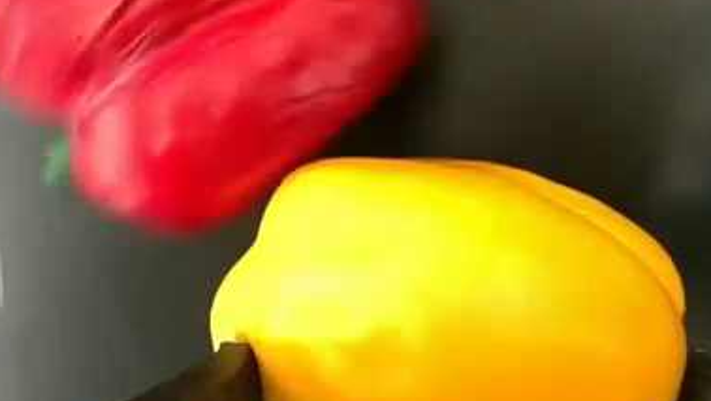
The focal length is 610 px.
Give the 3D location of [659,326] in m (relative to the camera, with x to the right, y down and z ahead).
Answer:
(0.043, 0.018, 0.082)

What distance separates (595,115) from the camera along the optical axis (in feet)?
0.385

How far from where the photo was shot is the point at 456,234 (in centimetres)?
8.6

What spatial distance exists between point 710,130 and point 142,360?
0.456 feet

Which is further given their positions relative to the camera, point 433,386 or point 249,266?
point 249,266

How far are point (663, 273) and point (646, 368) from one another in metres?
0.018

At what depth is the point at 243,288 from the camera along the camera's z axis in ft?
0.345

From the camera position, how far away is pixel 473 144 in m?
0.124

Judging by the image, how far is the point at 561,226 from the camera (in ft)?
0.282

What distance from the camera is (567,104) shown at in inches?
4.66

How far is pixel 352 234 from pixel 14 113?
10.1 centimetres

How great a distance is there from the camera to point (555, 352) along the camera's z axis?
8.0 centimetres

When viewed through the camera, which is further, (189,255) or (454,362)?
(189,255)

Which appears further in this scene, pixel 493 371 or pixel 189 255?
pixel 189 255

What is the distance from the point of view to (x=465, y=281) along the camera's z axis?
8.4 centimetres

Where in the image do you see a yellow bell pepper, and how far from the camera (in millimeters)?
(456, 368), 83 millimeters

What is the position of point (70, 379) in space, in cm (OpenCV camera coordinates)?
(-7.4, 4.7, 16.1)

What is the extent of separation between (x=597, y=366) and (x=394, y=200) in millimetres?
38
